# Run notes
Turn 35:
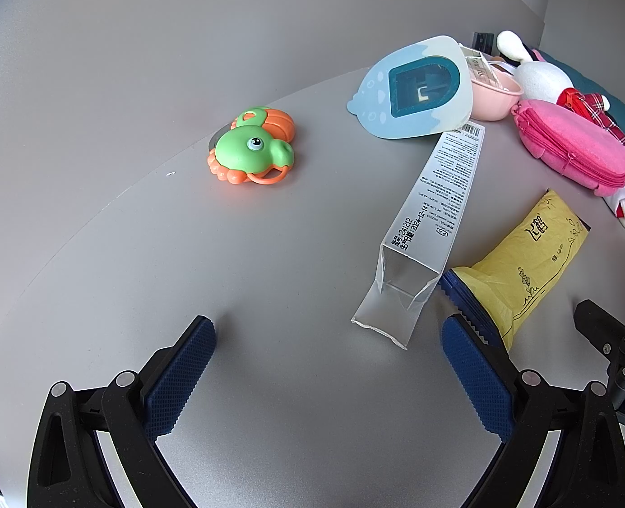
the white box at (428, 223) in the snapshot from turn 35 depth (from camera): 12 cm
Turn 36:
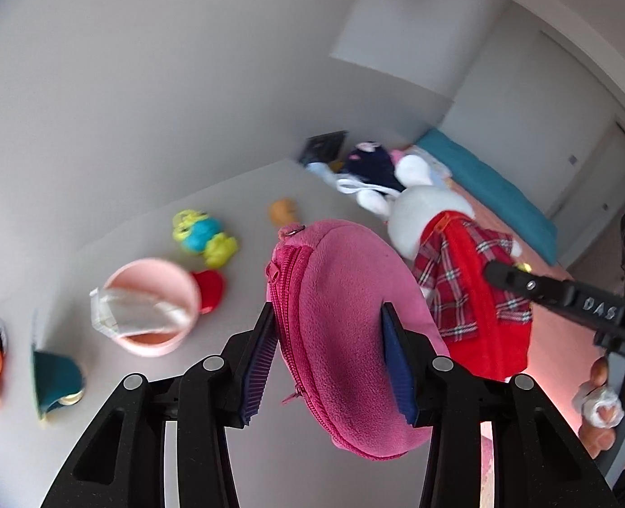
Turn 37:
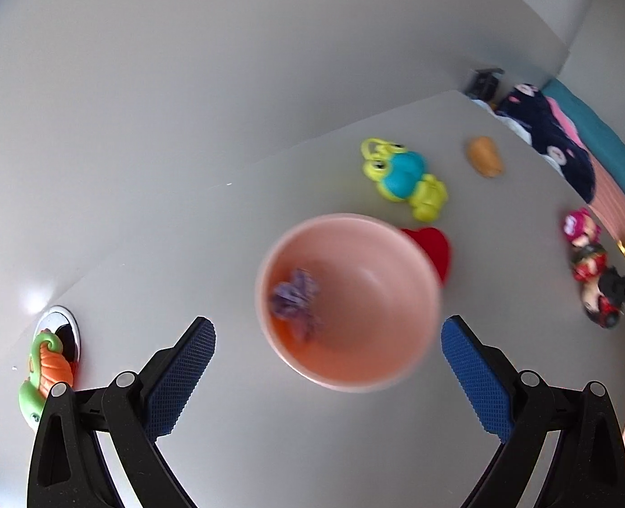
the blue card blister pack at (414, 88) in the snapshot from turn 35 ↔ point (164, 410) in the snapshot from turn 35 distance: 23 cm
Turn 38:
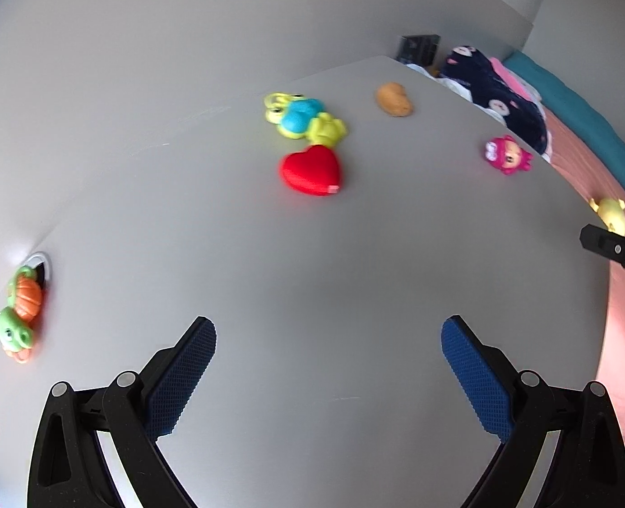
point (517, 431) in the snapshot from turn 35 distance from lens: 4 cm
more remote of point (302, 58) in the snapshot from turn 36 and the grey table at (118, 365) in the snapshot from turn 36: Point (302, 58) in the snapshot from turn 36
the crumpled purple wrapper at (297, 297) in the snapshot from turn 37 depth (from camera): 14 cm
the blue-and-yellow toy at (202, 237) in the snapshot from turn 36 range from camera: 30 cm
